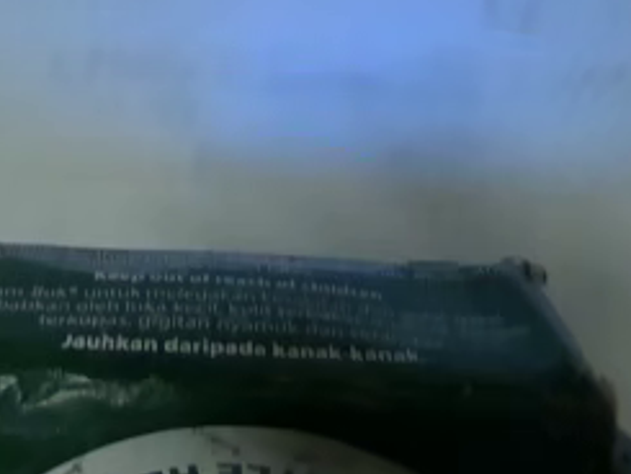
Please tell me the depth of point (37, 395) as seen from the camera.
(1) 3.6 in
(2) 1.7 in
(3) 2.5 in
(3) 2.5 in
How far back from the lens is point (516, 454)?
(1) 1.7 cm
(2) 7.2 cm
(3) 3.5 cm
(2) 7.2 cm
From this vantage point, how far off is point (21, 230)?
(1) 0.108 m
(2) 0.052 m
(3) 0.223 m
(3) 0.223 m
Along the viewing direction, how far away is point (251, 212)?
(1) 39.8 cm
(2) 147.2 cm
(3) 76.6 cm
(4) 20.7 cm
(4) 20.7 cm
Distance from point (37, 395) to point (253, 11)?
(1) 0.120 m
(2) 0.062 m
(1) 0.120 m
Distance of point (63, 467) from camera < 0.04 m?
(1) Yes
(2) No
(2) No
